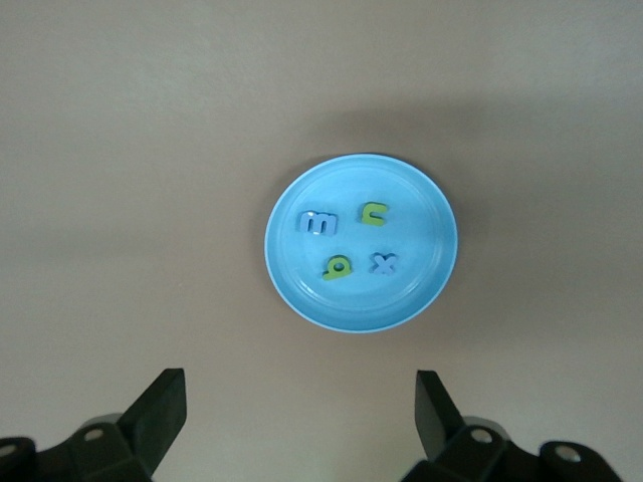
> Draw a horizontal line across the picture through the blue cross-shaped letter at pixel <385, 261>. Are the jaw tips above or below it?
below
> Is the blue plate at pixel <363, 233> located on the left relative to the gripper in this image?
no
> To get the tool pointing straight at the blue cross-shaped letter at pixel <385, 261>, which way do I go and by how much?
right by 3.0 inches / up by 0.8 inches
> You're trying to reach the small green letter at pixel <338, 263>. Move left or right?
right
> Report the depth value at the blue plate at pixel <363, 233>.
about 16.6 inches
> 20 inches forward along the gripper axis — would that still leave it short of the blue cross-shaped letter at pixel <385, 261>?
no
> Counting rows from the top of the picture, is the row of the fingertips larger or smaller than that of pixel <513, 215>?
larger
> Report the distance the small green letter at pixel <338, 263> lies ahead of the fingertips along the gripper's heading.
about 10.7 inches
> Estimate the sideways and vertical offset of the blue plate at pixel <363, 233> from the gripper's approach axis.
right by 2.0 inches / up by 2.1 inches
